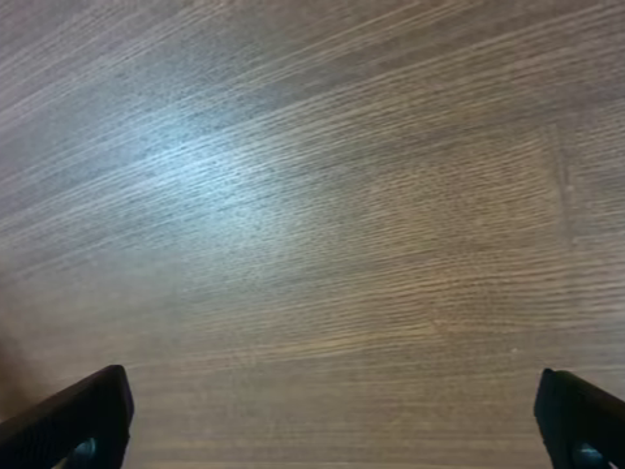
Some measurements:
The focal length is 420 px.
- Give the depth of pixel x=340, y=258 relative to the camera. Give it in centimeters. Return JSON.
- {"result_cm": 24.5}
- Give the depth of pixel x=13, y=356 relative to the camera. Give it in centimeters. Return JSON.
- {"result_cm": 39.0}
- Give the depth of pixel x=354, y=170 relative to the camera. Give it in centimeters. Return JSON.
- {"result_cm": 22.6}
